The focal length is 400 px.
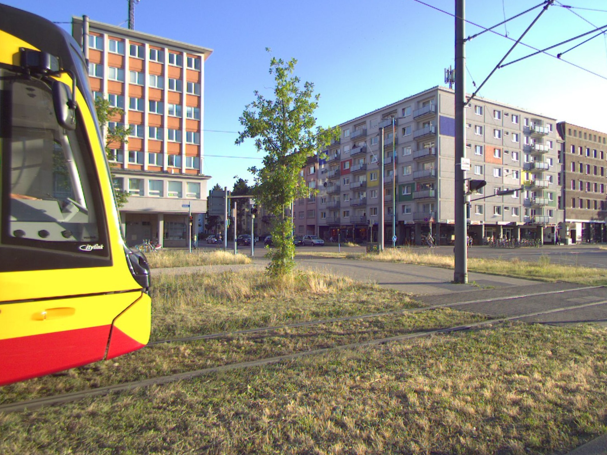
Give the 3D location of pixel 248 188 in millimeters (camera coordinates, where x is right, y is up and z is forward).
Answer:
(-1356, 913, 9870)

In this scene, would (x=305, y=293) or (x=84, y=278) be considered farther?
(x=305, y=293)

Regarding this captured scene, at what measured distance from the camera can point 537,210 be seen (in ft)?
223

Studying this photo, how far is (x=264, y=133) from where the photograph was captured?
34.1ft

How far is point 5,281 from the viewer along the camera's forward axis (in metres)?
3.17

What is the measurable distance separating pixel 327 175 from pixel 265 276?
68430 mm

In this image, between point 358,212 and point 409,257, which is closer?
point 409,257

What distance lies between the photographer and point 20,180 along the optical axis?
4979 mm

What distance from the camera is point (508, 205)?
208 feet

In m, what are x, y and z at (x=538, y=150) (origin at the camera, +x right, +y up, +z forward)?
(38.88, 12.31, 67.12)

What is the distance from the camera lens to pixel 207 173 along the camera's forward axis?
1874 inches

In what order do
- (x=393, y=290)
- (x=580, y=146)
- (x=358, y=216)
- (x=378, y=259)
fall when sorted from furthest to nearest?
1. (x=580, y=146)
2. (x=358, y=216)
3. (x=378, y=259)
4. (x=393, y=290)

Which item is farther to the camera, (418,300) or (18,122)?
(418,300)

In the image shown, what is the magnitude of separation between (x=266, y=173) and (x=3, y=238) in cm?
690

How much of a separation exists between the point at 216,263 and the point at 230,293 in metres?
6.73

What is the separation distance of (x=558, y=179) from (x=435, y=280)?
72812 mm

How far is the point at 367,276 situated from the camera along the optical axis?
12371 mm

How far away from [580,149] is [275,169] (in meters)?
83.8

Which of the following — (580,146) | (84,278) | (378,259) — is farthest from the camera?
(580,146)

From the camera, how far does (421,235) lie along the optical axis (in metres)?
61.4

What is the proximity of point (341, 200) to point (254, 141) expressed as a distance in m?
64.3

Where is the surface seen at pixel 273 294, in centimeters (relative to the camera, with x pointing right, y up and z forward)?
(-67, -146, 919)

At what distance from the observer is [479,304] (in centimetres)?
828
